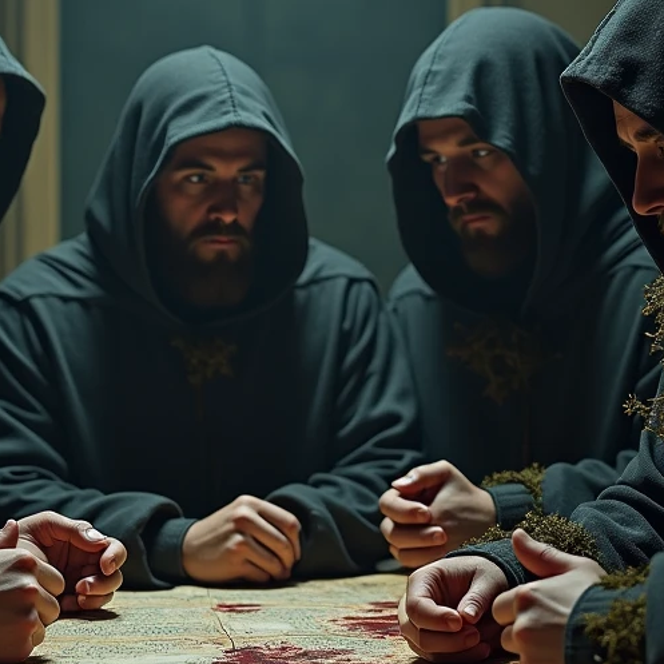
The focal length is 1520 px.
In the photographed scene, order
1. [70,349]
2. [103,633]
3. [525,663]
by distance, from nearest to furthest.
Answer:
[525,663] < [103,633] < [70,349]

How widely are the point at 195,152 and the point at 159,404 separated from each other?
28.3 inches

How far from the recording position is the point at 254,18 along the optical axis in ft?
20.3

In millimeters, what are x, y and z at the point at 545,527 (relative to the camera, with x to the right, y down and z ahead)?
(413, 378, 2952)

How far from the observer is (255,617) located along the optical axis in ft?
10.0

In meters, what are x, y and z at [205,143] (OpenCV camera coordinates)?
(-0.36, -0.53, 4.26)

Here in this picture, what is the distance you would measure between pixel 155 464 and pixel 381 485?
64cm

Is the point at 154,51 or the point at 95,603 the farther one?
the point at 154,51

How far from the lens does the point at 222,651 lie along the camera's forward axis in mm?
2654

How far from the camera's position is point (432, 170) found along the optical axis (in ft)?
14.7

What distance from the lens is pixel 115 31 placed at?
239 inches

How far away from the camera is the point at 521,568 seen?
2714 millimetres

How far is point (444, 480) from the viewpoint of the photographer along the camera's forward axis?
3.61 meters

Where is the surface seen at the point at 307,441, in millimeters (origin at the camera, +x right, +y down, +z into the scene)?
(-66, 298, 4109)

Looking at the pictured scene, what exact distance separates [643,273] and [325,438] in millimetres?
943

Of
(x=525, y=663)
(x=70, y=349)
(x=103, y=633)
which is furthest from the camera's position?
(x=70, y=349)

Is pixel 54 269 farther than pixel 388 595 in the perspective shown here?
Yes

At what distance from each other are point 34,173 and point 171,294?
173cm

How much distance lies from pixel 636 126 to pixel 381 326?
171 centimetres

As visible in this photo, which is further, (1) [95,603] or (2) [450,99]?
(2) [450,99]

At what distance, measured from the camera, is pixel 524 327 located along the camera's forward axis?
4180 millimetres

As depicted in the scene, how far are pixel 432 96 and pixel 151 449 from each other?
1.25 meters

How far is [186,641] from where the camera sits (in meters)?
2.75
